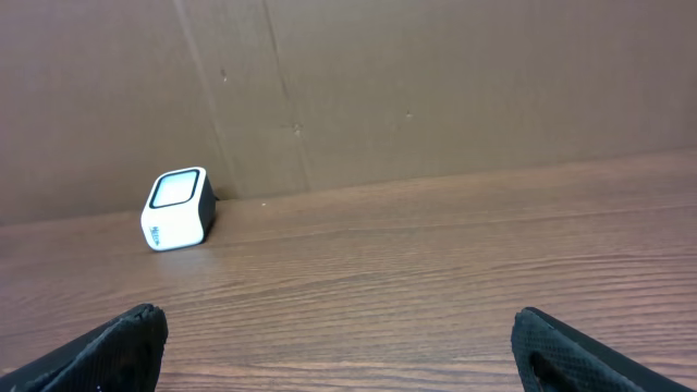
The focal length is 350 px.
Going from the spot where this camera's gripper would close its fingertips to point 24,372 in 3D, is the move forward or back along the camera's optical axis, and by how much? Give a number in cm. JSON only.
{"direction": "back", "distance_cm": 3.6}

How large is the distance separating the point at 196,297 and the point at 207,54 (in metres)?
0.391

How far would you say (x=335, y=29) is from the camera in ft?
1.776

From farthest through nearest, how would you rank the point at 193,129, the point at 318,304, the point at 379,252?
the point at 193,129
the point at 379,252
the point at 318,304

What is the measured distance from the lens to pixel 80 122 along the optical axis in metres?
0.669

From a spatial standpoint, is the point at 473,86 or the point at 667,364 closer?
the point at 667,364

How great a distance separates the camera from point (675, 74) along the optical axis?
1.669 ft

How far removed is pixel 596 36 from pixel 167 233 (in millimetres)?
692

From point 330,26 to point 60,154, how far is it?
602 mm

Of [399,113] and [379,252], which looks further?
[399,113]

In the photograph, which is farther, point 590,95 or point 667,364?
point 590,95

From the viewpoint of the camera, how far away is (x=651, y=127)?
1.779 feet

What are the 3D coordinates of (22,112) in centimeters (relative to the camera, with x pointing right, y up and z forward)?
(-62.5, 15.8, 67.7)

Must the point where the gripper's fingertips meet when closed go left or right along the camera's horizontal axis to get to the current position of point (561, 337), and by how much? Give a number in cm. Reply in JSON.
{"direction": "right", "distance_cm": 4.7}

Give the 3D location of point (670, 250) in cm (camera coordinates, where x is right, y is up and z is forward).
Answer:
(33.0, -5.7, 35.5)

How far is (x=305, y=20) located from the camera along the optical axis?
54.0 centimetres

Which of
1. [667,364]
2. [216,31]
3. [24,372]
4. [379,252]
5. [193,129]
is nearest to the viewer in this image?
[24,372]

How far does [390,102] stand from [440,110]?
82 mm

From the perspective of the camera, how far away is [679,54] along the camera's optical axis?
498 millimetres

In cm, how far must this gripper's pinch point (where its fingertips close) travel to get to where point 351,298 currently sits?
29.2

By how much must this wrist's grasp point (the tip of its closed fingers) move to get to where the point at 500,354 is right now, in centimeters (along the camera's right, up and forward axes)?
(12.6, -9.5, 19.0)

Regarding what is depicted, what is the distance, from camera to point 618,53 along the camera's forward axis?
1.663ft

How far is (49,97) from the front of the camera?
0.656 meters

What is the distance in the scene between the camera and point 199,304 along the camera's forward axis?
1.351ft

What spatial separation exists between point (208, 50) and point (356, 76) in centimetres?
24.8

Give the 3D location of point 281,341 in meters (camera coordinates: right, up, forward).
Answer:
(-0.061, -0.141, 0.339)

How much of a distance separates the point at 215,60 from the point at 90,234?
40.2cm
